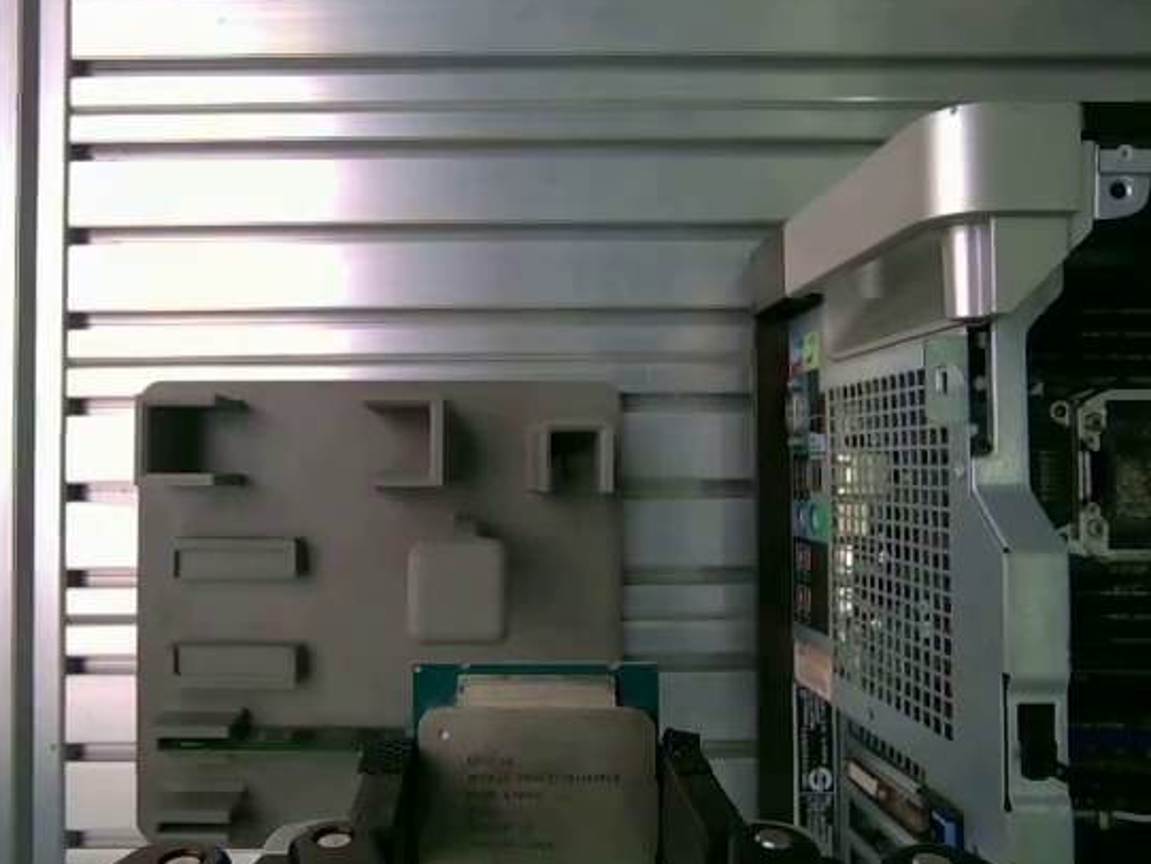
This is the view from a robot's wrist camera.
Operator: Does the width of the grey moulded fixture block at (569, 450) exceed 3 in? True or false?
Robot: False
Operator: So how far away from us is the grey moulded fixture block at (569, 450) in this picture?
Robot: 14.5 in
